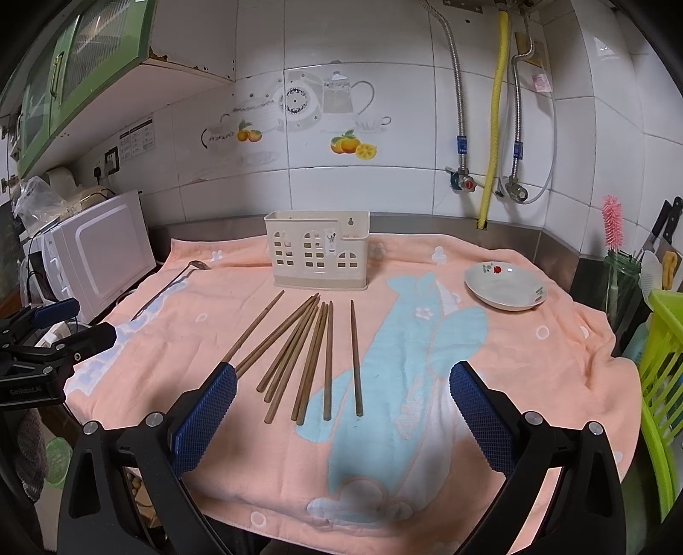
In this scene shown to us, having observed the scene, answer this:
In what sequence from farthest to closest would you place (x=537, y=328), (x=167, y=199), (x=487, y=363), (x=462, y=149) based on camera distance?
(x=167, y=199) → (x=462, y=149) → (x=537, y=328) → (x=487, y=363)

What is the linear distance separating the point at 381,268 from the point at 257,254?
0.969 ft

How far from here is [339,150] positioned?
522 mm

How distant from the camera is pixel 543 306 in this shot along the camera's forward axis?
0.383m

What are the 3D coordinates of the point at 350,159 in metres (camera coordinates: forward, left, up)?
(0.529, -0.022, 0.289)

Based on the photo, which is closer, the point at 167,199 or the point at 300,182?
the point at 300,182

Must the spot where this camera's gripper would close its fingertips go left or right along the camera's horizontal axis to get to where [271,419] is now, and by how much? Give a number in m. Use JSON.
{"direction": "left", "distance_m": 0.081}

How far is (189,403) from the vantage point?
0.072 metres

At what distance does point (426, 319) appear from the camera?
425 mm

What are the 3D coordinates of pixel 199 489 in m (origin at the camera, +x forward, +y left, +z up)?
(0.186, 0.148, -0.209)

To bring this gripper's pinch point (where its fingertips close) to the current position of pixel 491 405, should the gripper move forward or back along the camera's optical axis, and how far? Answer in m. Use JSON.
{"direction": "back", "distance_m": 0.057}

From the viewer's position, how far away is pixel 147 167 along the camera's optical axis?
56.0cm

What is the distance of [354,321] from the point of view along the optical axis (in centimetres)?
43.0

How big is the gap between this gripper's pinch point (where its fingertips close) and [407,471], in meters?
0.178

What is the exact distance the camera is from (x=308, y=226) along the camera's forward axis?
0.456 meters

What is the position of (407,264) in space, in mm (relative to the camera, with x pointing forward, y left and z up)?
(593, -154, 59)

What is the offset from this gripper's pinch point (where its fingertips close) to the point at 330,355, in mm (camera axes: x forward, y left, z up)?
(231, 15, -55)

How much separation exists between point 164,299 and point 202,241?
22.7 cm

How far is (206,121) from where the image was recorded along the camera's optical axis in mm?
494

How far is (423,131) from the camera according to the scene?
47.6 centimetres

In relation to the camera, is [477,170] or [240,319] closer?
[240,319]

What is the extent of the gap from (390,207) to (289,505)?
0.579m

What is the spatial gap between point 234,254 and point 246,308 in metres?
0.226

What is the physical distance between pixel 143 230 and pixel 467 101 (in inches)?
34.46

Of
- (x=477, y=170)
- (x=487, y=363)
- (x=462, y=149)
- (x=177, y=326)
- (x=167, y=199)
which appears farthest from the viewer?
(x=167, y=199)

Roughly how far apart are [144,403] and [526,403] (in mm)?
507
